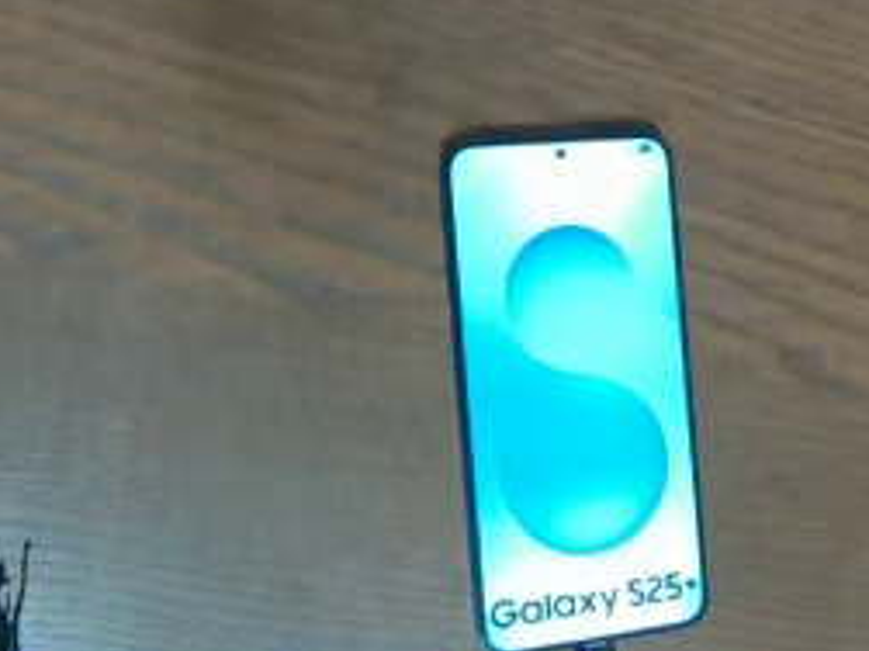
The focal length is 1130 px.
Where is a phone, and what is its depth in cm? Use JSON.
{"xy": [559, 192], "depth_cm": 35.5}
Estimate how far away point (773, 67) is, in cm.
38.8
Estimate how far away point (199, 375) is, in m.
0.330
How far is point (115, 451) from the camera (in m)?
0.322
